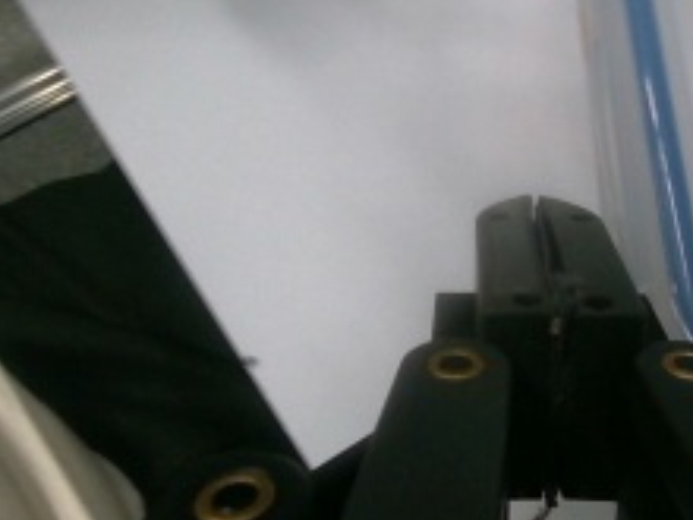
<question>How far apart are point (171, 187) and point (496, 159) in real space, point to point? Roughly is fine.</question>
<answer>The distance is about 0.09 m.</answer>
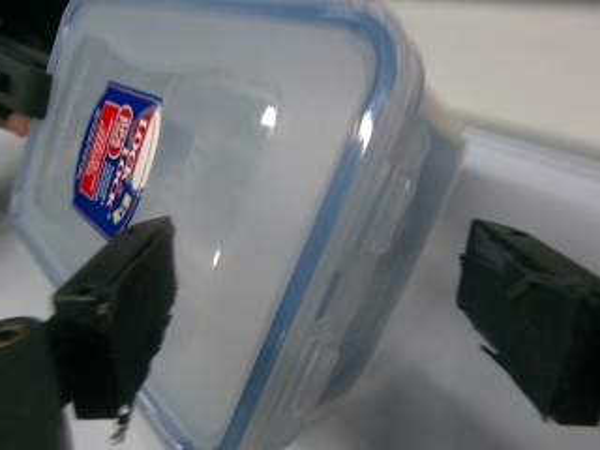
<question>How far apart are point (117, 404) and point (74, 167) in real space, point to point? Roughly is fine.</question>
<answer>The distance is about 0.15 m.</answer>
